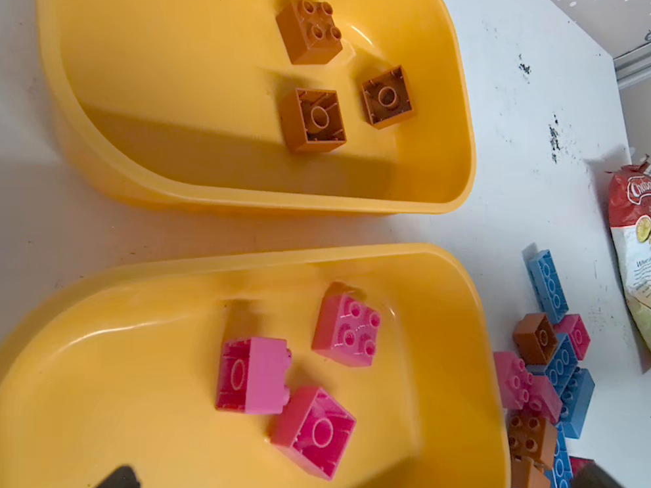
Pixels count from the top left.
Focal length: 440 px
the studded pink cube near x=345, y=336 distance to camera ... 25.5 cm
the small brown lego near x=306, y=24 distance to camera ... 28.1 cm
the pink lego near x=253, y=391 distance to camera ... 19.8 cm
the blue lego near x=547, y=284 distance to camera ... 43.8 cm
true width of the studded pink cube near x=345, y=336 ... 3.7 cm
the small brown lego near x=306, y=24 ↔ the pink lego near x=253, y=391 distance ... 20.8 cm
